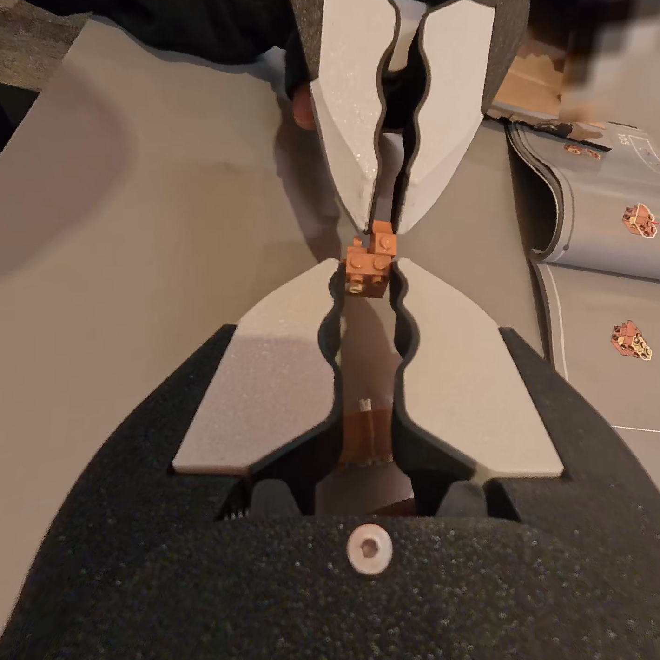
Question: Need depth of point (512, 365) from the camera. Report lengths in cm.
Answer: It's about 8.2 cm away.

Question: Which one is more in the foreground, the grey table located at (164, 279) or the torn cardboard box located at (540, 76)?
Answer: The grey table, by the look of it.

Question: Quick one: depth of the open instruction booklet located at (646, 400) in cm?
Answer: Around 18.3 cm.

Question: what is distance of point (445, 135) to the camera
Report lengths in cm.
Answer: Looks like 12.7 cm.

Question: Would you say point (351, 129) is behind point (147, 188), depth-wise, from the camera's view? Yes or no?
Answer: no

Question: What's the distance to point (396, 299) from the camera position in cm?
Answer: Point (396, 299) sits about 11.5 cm away.

